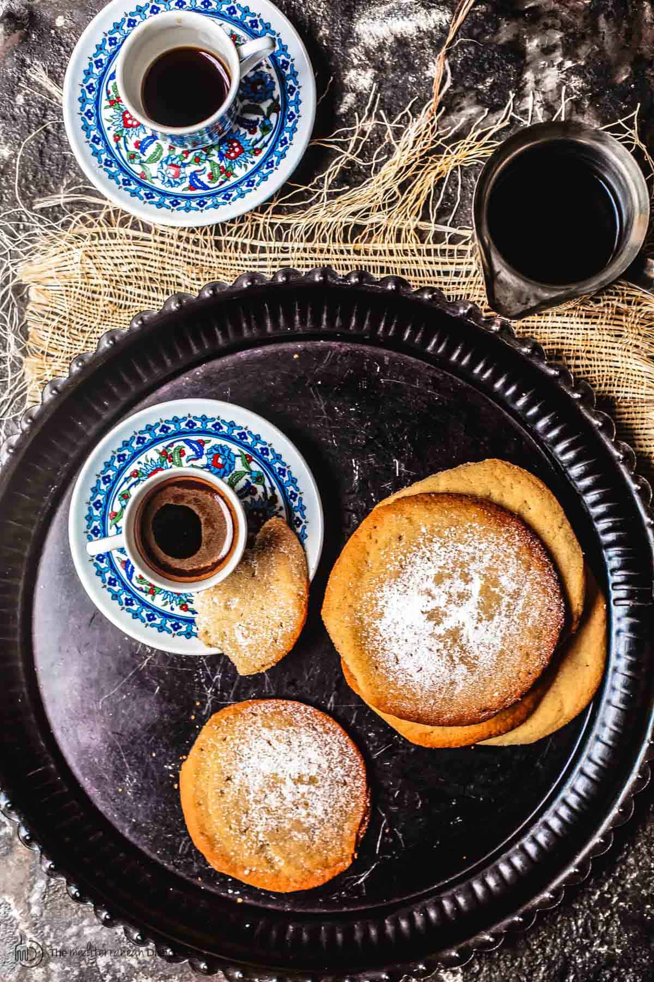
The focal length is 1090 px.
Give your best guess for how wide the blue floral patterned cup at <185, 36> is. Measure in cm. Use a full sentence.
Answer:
Measured across, the blue floral patterned cup at <185, 36> comes to 6.4 centimetres.
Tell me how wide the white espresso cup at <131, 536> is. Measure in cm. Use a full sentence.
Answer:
The breadth of the white espresso cup at <131, 536> is about 5.4 centimetres.
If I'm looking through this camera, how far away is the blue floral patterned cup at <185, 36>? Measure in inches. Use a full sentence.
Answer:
The distance between the lens and the blue floral patterned cup at <185, 36> is 20.3 inches.
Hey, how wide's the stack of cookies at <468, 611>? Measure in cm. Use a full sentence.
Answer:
The real-world width of the stack of cookies at <468, 611> is close to 12.8 centimetres.
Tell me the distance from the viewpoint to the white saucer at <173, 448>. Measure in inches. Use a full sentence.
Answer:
The white saucer at <173, 448> lies at roughly 19.6 inches from the camera.
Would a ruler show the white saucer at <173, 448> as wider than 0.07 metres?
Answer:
Yes
